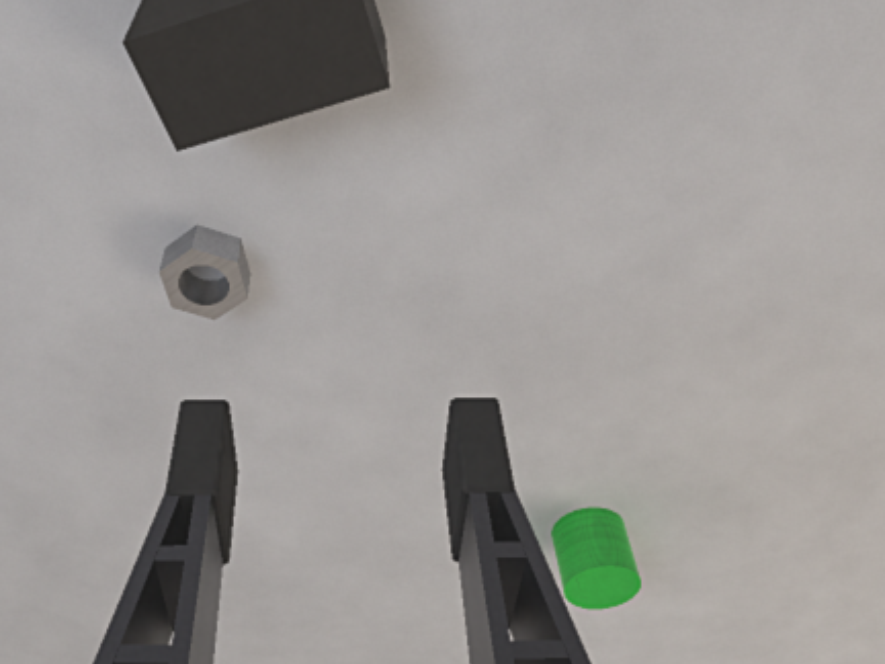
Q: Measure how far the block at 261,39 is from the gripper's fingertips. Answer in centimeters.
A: 11.8 cm.
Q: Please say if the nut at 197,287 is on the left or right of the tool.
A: Left.
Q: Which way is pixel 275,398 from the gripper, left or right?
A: Left.
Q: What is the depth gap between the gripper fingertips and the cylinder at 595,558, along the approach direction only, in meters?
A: 0.115 m.
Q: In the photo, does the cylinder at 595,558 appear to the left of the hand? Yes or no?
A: No.
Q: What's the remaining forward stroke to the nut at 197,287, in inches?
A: 5.5 in.
